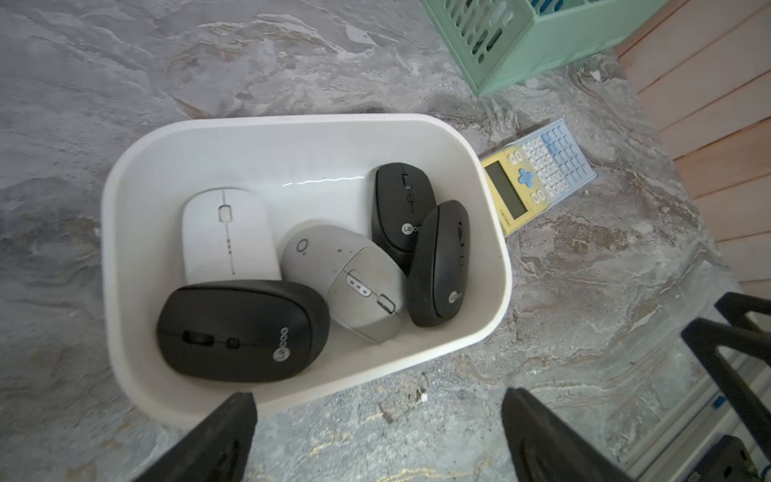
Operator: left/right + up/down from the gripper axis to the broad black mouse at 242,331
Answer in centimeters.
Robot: left: 7.7 / down: 2.1
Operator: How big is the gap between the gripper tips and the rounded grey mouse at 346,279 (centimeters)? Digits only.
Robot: 10.2
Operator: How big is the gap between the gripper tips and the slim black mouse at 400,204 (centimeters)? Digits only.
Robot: 16.1
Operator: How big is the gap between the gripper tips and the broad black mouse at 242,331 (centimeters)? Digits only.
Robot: 9.7
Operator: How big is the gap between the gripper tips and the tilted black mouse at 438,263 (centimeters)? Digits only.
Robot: 11.2
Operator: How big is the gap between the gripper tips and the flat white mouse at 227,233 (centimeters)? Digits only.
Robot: 15.1
